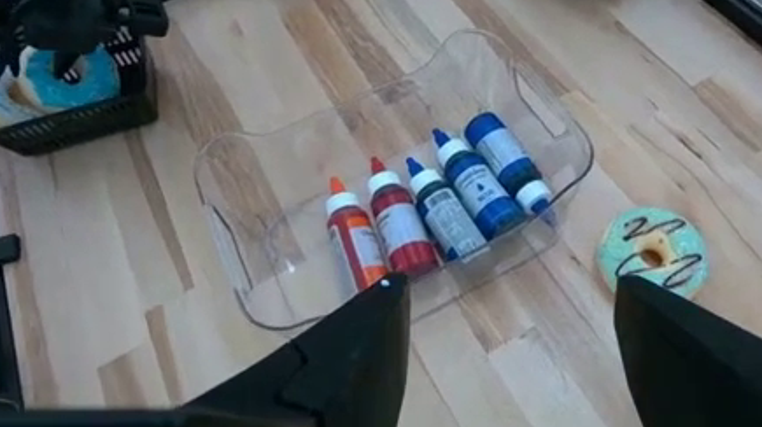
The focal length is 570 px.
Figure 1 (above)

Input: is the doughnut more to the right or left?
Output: right
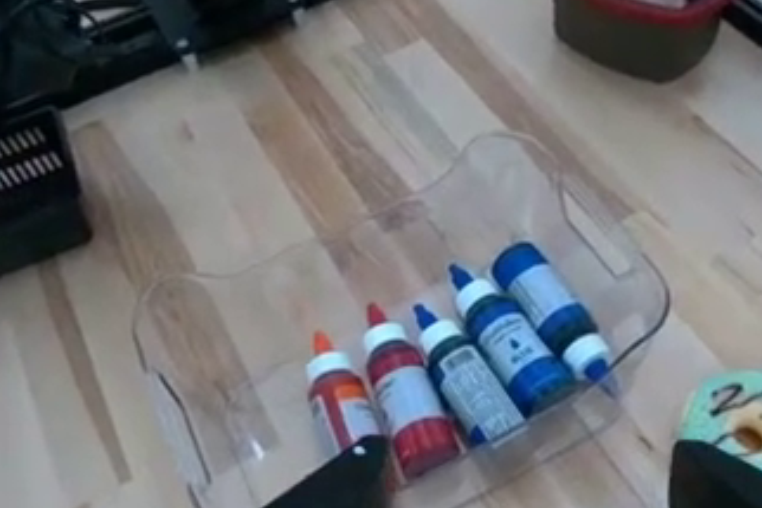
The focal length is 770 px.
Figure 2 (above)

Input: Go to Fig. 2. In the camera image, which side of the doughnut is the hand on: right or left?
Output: left
